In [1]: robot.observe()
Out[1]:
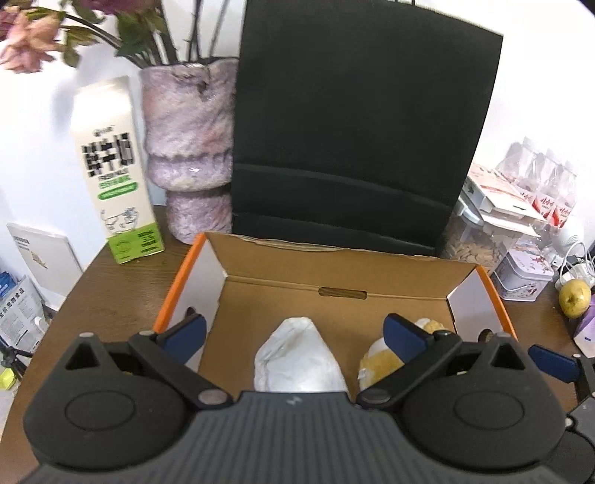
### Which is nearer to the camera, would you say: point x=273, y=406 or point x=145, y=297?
point x=273, y=406

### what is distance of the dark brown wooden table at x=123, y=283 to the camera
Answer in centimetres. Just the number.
30.4

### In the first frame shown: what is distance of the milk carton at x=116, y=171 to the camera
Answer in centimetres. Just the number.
25.5

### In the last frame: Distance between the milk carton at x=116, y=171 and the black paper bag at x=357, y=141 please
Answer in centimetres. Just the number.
26.4

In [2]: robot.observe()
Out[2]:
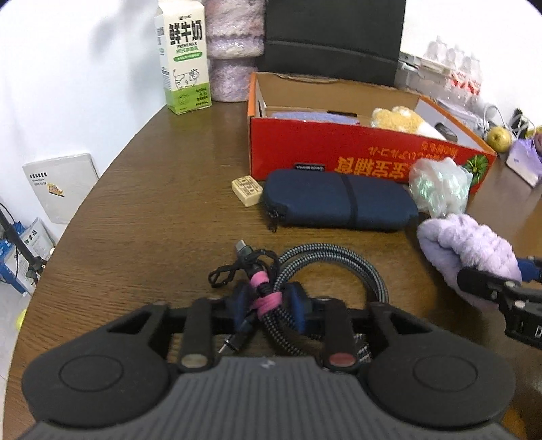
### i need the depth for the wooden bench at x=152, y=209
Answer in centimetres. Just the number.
22.9

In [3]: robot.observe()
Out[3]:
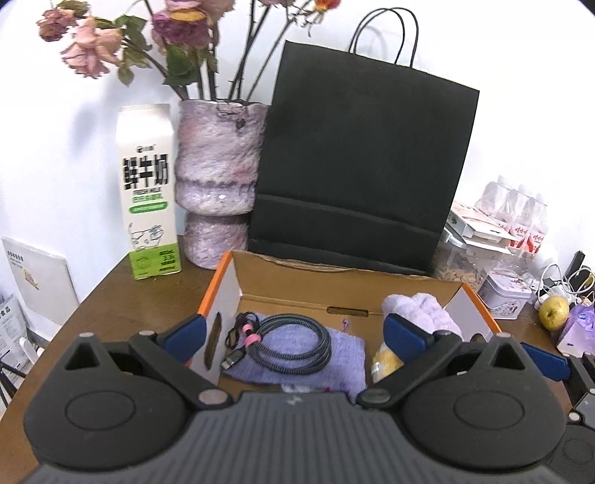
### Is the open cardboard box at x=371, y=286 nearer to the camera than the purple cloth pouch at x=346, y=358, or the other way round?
purple cloth pouch

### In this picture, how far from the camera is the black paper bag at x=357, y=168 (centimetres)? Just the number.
32.5

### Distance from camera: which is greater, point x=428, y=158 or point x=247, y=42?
point x=428, y=158

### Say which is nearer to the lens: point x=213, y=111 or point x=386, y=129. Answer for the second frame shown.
point x=386, y=129

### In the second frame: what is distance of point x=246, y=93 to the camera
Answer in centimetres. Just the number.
44.3

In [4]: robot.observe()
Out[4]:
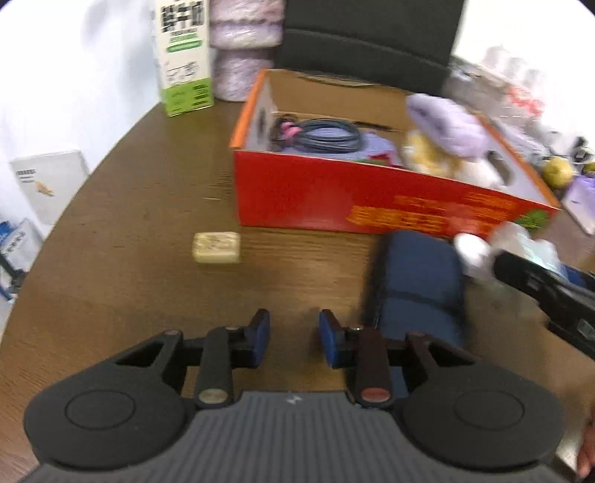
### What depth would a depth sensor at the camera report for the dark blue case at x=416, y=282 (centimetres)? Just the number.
17.7

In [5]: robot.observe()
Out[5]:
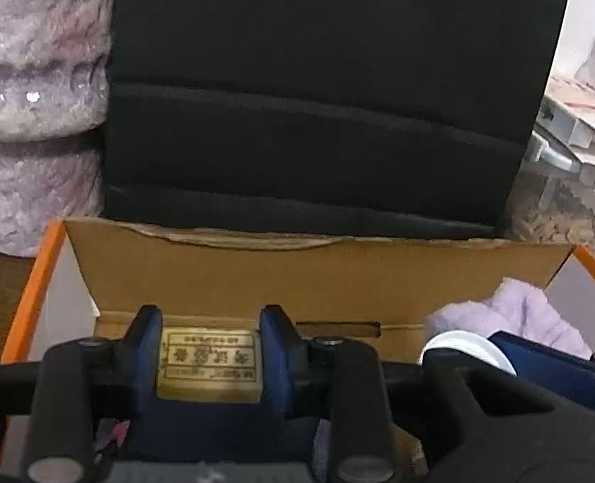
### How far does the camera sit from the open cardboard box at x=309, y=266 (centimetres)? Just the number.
29.3

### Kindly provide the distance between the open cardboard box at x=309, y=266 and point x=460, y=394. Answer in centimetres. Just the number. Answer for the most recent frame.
20.9

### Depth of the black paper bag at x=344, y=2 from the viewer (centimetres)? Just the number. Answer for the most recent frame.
26.0

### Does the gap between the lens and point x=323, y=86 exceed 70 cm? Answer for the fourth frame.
No

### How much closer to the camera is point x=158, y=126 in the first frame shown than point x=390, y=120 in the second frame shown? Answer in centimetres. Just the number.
5.1

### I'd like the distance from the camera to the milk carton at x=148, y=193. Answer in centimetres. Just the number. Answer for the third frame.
30.4

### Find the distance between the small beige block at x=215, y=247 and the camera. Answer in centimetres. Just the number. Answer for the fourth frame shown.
19.2

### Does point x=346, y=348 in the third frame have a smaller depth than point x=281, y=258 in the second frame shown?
No

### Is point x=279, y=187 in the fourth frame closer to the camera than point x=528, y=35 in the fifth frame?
Yes

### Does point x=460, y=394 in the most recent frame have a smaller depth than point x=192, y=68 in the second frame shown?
Yes

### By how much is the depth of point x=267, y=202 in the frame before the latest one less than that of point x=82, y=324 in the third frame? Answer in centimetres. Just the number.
5.7

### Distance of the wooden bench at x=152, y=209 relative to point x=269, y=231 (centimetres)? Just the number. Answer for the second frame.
11.7

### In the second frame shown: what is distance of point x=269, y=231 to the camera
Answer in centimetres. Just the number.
21.3

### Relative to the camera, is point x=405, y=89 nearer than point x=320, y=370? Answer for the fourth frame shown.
No

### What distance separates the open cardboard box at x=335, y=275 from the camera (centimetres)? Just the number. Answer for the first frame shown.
31.2

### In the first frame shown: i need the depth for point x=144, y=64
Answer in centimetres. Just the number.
21.9

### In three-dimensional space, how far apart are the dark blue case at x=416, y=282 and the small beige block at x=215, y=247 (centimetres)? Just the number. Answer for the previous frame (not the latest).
14.2

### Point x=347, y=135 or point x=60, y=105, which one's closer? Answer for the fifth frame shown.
point x=60, y=105

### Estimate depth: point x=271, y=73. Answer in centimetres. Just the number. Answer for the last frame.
27.8

